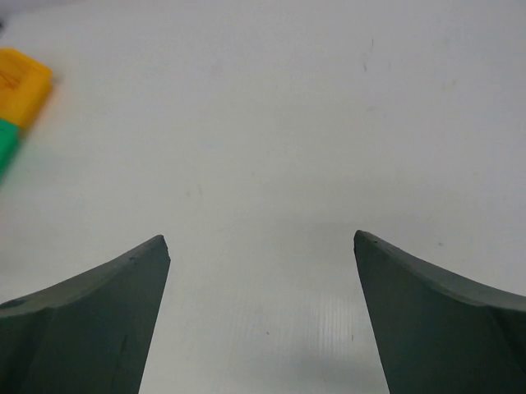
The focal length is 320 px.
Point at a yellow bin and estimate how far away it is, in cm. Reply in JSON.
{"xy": [25, 78], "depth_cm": 53.8}
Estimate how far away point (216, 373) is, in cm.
30.6
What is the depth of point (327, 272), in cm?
31.6
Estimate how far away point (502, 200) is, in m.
0.298
